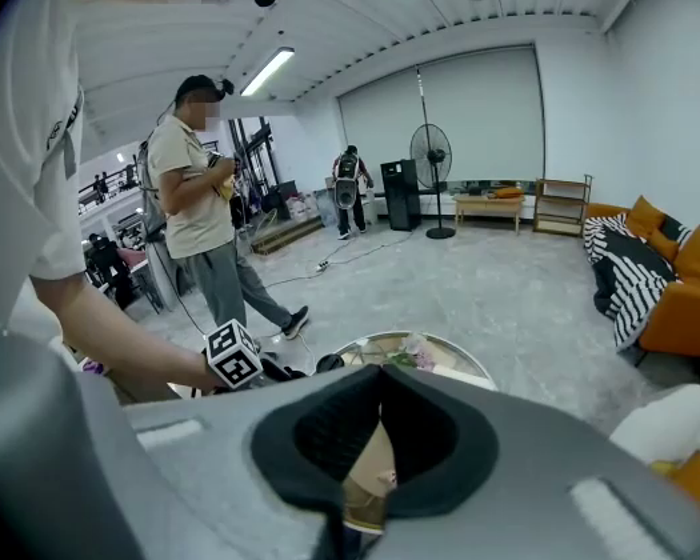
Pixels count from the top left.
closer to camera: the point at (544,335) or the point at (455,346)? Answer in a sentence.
The point at (455,346) is closer to the camera.

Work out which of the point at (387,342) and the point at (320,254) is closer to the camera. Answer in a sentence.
The point at (387,342) is closest.

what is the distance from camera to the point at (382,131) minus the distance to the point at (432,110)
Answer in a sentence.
The point at (382,131) sits 0.753 m further back.

